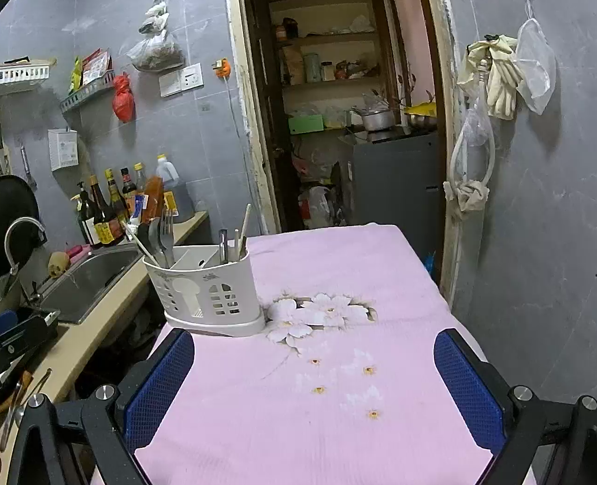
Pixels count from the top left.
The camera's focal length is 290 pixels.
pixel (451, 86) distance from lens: 785 millimetres.
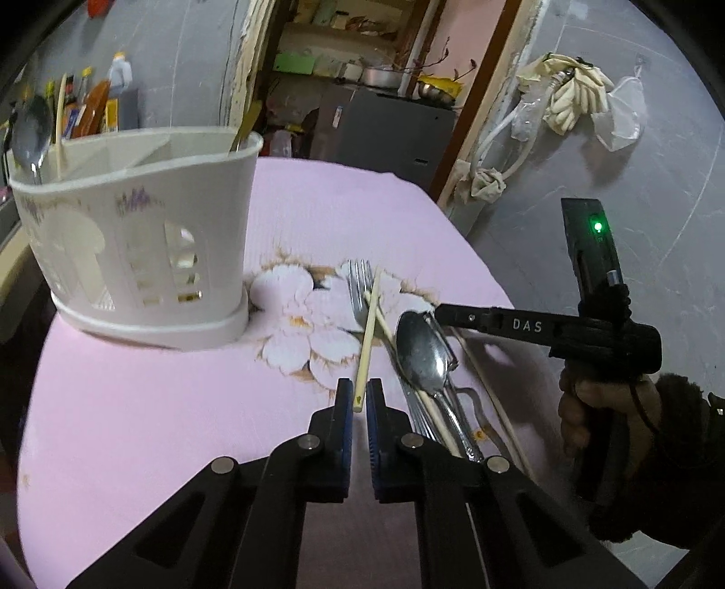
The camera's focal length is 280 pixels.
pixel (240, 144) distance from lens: 112 millimetres.
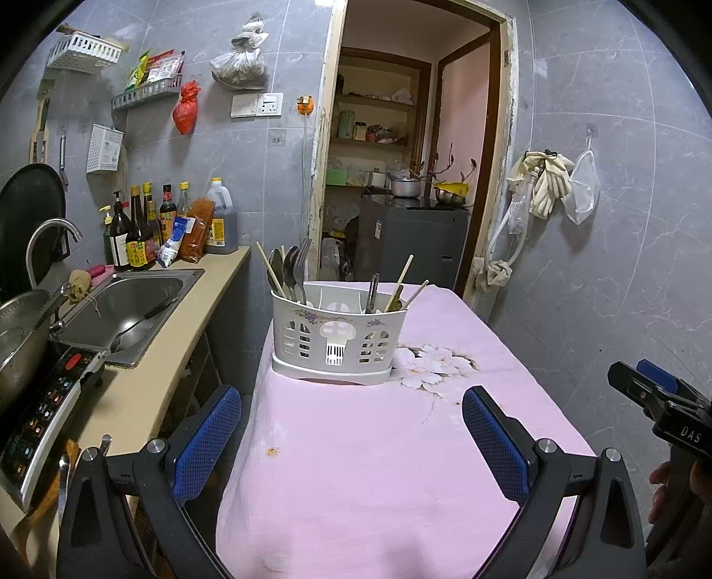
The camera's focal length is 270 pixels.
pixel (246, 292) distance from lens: 1000 millimetres.
